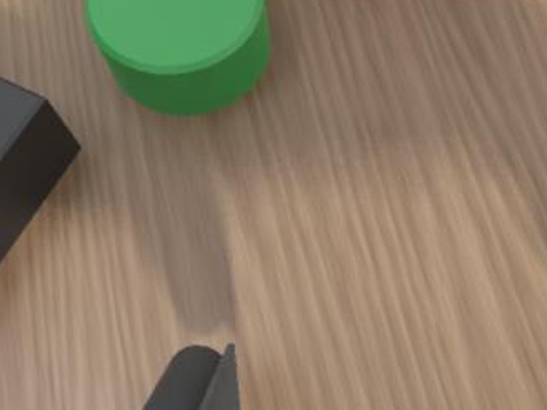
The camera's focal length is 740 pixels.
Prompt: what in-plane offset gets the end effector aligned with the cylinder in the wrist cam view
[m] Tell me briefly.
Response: Go 0.054 m left and 0.060 m up.

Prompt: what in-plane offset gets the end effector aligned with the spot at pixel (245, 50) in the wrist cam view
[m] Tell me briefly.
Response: Go 0.041 m left and 0.054 m up.

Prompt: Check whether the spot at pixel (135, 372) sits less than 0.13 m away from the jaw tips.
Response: yep

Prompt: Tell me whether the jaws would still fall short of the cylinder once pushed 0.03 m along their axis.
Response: yep

